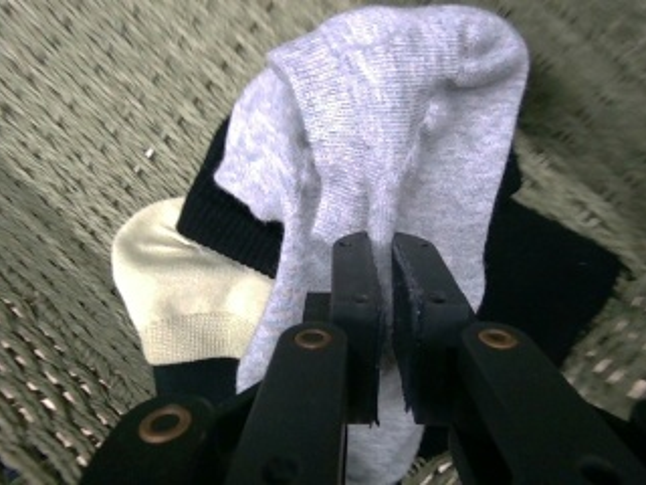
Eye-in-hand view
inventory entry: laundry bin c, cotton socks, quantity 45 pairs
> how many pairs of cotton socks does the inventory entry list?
the entry lists 45 pairs of cotton socks.
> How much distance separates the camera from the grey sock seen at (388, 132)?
9.4 cm
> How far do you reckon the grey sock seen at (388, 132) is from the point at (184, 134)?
12.9 cm
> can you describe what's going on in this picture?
a black two-jaw gripper is reaching down over a small pile of socks, with its jaws on a light grey one at the top. black fabric and a cream-coloured piece show underneath. it's all lying on a woven, greenish-grey surface.
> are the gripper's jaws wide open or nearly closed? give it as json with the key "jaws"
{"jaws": "nearly closed"}
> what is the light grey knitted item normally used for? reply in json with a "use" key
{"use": "wearing on a foot"}
